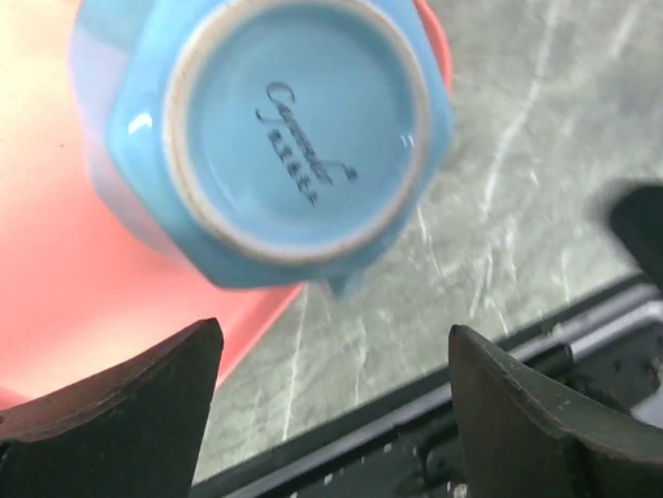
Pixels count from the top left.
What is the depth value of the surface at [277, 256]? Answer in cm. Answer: 9.7
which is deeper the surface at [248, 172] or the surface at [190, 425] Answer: surface at [190, 425]
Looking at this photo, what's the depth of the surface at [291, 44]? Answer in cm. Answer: 9.5
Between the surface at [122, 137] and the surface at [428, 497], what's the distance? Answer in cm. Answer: 29.2
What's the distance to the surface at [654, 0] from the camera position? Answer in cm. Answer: 24.9
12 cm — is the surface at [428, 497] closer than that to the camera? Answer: No
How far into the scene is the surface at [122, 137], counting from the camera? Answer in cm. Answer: 9.4
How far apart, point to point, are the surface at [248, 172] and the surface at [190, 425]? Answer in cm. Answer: 6.6
